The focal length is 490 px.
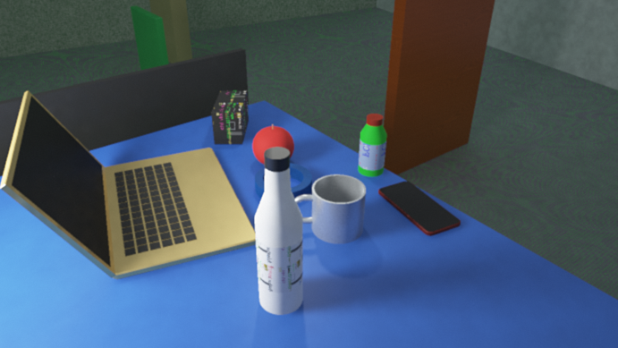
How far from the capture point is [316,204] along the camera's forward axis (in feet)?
2.52

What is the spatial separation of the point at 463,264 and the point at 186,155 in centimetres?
57.5

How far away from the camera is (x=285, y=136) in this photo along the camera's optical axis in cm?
95.3

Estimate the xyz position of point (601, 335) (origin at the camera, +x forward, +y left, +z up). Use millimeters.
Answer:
(642, -365, -201)

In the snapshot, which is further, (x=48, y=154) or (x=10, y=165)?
(x=48, y=154)

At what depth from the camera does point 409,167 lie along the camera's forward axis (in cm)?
215.3

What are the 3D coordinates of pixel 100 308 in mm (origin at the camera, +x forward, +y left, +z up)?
(658, 287, -185)

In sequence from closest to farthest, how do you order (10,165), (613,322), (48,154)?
1. (10,165)
2. (613,322)
3. (48,154)

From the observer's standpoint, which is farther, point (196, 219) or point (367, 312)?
point (196, 219)

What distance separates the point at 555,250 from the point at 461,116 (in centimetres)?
74.6

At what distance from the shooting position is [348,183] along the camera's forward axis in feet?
2.68

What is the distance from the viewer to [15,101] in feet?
3.27

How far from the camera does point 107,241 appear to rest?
74.3 cm

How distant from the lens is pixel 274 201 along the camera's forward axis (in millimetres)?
577

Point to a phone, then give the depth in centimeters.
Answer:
(419, 208), 85.4 centimeters

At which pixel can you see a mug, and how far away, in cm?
[334,215], 75.4 cm

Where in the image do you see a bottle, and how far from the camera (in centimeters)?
(372, 147), 92.2 centimeters

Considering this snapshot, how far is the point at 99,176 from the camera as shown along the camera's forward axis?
0.89 meters

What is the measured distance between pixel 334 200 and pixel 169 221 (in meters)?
0.28

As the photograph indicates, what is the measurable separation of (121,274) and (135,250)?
0.05m
